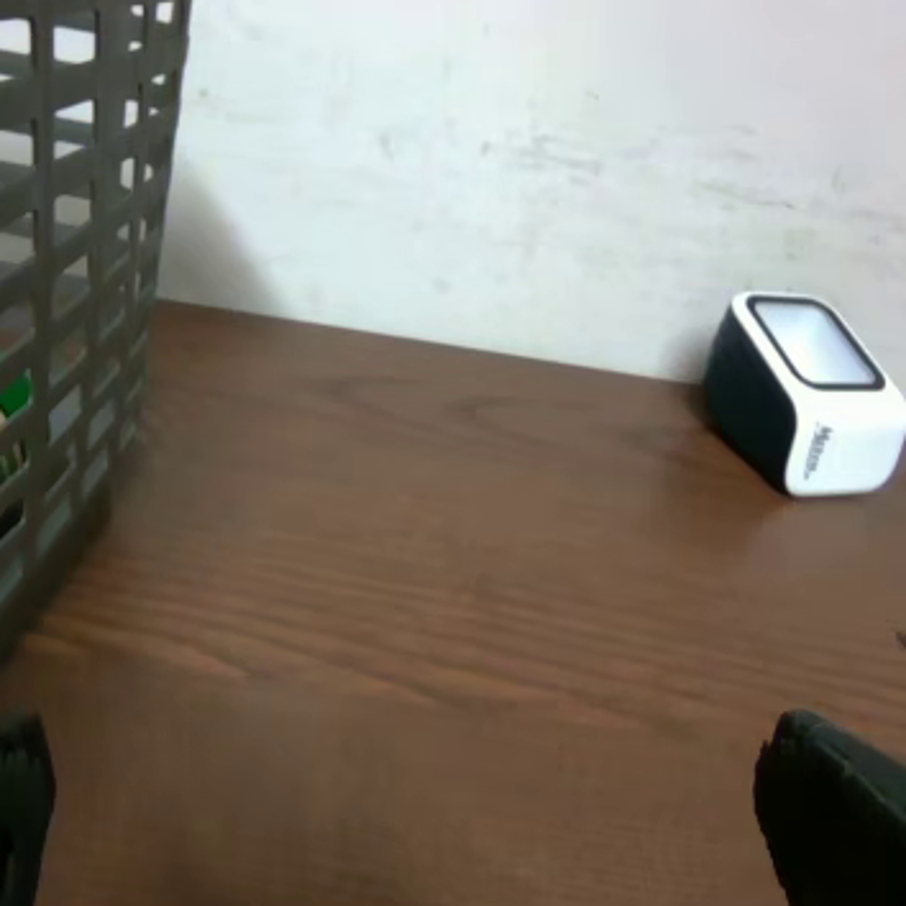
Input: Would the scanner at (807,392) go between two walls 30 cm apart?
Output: yes
